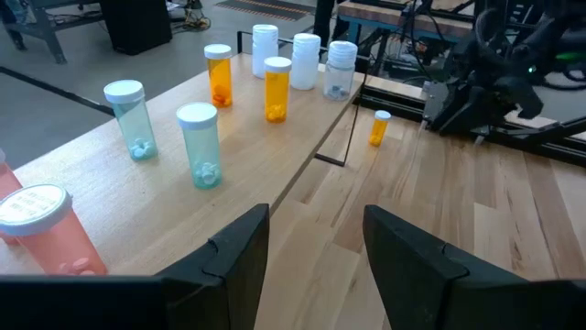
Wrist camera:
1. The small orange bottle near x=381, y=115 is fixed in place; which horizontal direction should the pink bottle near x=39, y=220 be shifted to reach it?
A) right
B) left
A) right
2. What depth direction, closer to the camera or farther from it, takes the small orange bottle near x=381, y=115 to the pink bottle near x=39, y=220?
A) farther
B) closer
B) closer
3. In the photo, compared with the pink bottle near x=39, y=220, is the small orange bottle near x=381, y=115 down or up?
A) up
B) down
A) up
